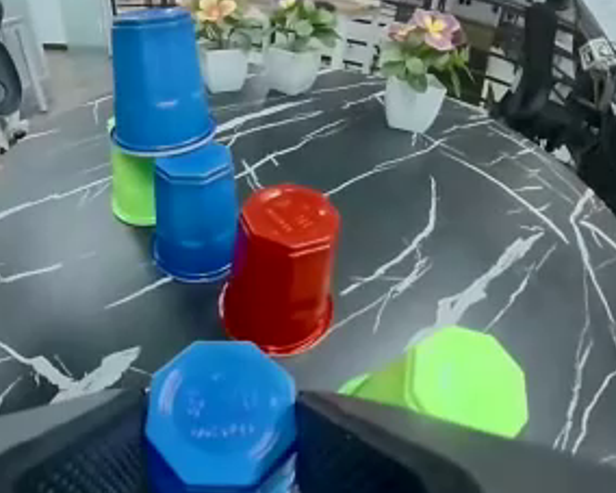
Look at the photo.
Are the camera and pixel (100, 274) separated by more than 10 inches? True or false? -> False
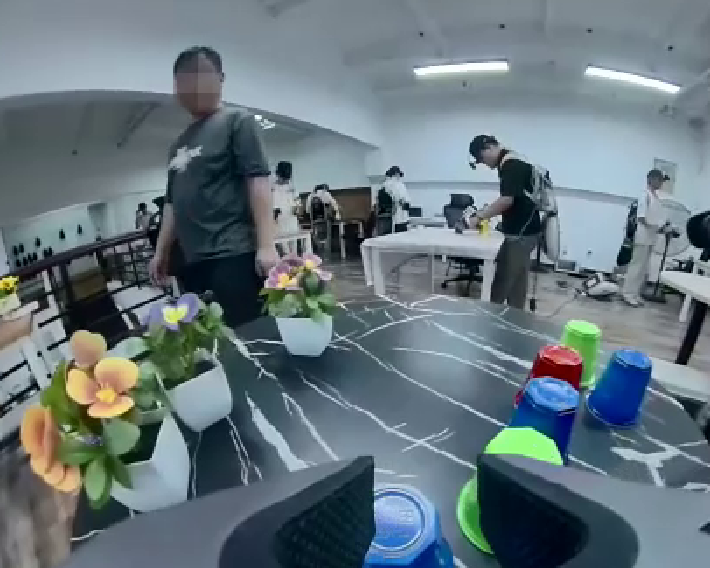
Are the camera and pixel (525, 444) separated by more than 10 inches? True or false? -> False
